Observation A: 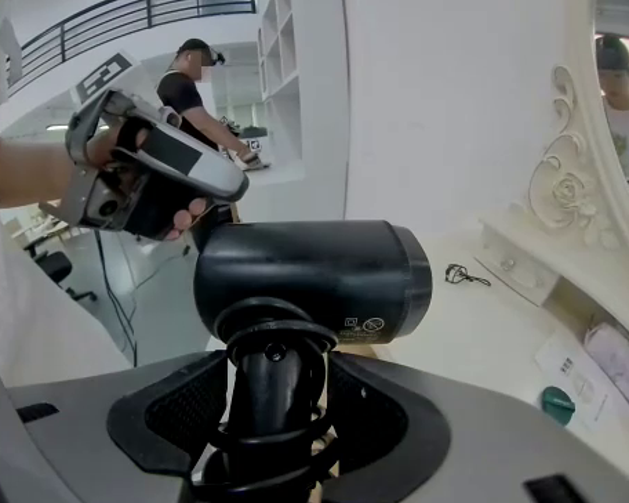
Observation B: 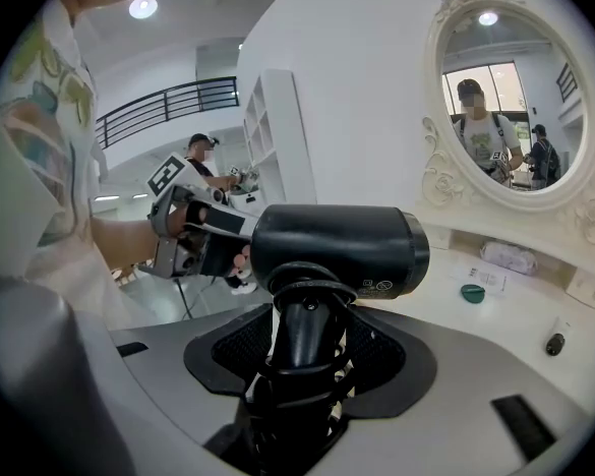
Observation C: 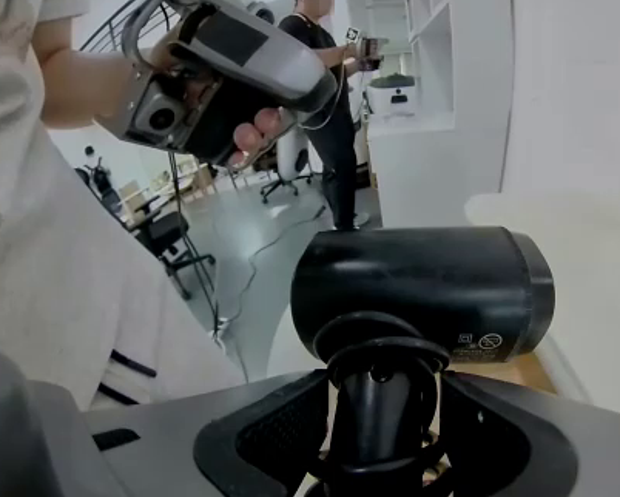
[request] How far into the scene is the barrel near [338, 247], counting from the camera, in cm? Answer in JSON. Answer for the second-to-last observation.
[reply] {"result_cm": 9.9}
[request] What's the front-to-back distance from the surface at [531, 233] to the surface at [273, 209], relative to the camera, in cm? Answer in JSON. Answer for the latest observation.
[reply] {"result_cm": 261.0}
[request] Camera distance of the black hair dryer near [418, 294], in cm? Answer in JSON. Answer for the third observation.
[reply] {"result_cm": 9.0}
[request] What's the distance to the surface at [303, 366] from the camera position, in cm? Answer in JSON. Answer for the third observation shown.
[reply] {"result_cm": 19.3}
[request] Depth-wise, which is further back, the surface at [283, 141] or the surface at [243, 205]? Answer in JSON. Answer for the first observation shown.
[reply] {"result": "surface at [283, 141]"}
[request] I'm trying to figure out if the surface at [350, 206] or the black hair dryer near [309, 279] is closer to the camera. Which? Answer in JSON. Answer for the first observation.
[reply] {"result": "black hair dryer near [309, 279]"}
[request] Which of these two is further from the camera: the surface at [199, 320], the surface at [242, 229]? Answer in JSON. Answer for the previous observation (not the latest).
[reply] {"result": "surface at [242, 229]"}
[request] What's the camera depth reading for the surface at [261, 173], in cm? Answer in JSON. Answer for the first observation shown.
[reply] {"result_cm": 122.8}
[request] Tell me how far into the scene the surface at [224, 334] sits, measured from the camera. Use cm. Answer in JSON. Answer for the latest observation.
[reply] {"result_cm": 143.5}
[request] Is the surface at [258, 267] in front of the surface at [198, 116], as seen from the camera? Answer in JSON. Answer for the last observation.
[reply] {"result": false}
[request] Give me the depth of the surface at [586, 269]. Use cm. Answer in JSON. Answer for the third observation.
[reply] {"result_cm": 11.8}
